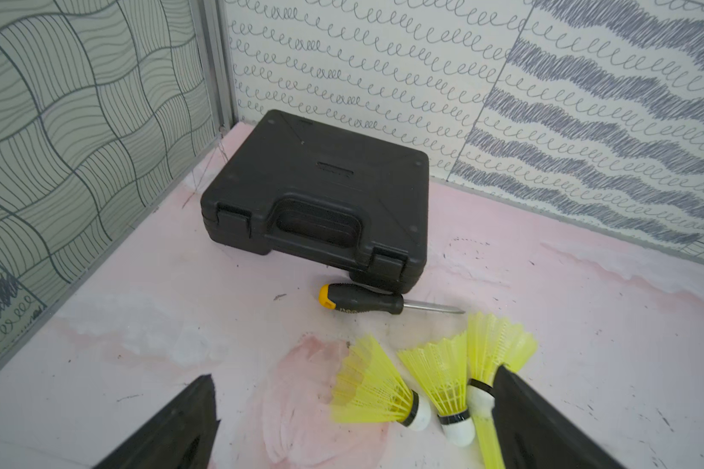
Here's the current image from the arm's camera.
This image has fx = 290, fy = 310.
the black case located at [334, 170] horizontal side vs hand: Left
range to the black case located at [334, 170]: 33.2 cm
